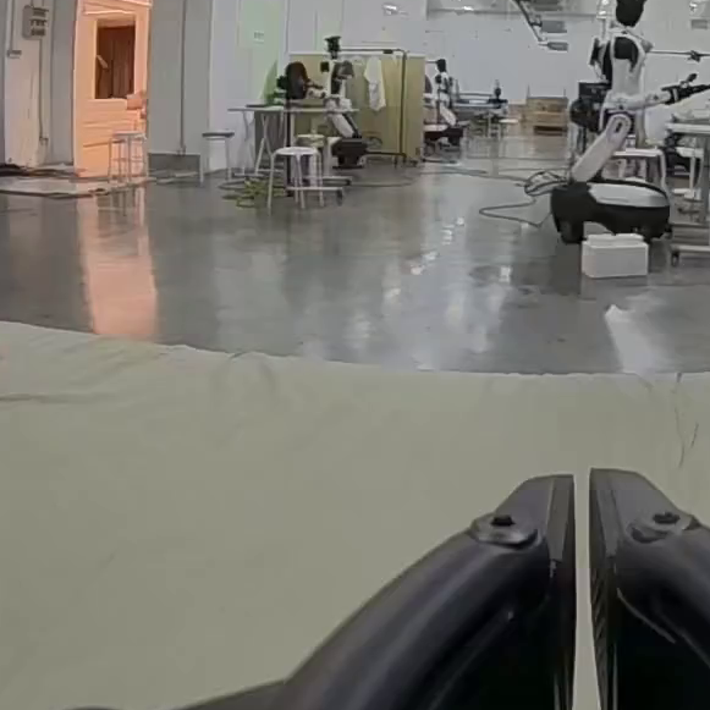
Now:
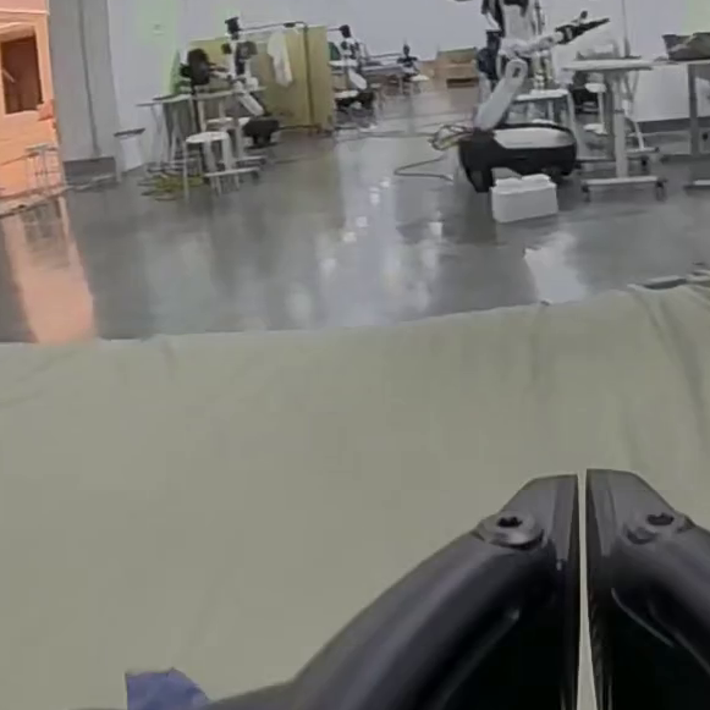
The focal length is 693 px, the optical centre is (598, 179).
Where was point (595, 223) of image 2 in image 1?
[682, 289]
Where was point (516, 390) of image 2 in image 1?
[661, 468]
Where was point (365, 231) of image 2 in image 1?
[433, 266]
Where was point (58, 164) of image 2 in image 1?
[141, 154]
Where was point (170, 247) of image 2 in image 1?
[243, 254]
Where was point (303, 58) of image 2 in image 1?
[399, 85]
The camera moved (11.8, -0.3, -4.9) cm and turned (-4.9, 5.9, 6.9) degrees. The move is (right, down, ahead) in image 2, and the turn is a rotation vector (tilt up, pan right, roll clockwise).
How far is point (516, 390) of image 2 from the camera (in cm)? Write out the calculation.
Match in image 1: (661, 468)
Lens distortion: too large to triangulate
Depth by eye ≈ 75.2 cm
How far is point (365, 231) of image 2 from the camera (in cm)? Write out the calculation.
Match in image 1: (433, 266)
Lens distortion: too large to triangulate
Depth by eye ≈ 348.9 cm
